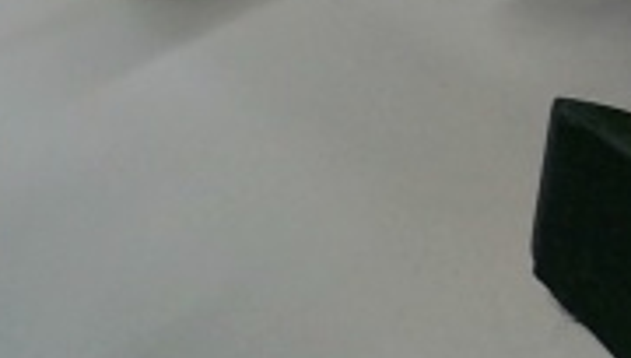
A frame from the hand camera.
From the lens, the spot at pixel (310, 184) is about 10.2 in away.
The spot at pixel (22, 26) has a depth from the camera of 10.8 in.
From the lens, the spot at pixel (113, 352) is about 8.0 in away.
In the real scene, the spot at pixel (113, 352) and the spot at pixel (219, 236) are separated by 1.9 in, point to point.
